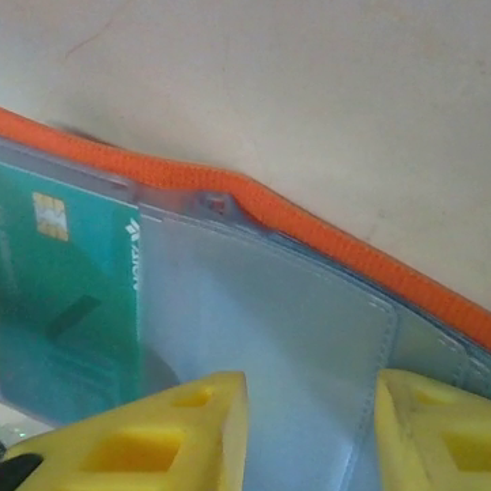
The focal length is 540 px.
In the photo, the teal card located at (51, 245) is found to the left of the gripper.
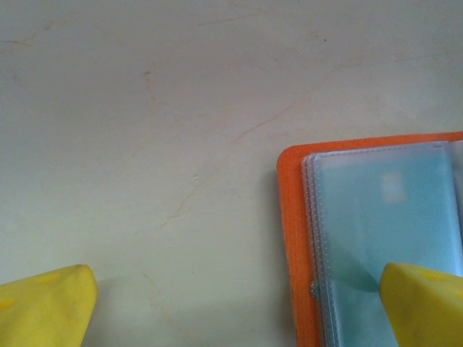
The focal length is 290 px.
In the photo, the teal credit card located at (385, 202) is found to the right of the gripper.
